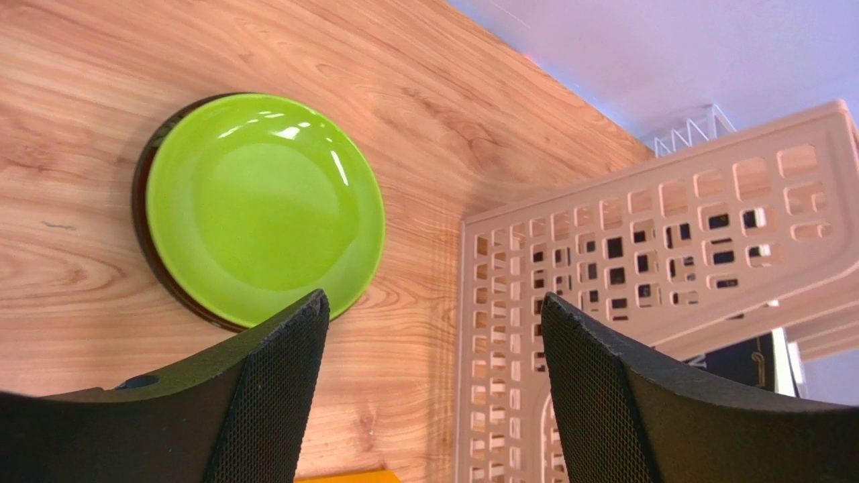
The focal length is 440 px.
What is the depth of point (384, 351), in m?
0.336
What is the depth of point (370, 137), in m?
0.363
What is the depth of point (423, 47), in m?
0.423
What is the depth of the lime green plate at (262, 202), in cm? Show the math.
Real size ≈ 15.5 cm
Edge pixels: (133, 224), (381, 194)
Size in pixels = √((381 - 133)² + (224 - 194)²) = 250 px
Distance = focal length · real size / size in pixels = 440 · 15.5 / 250 = 27.3 cm
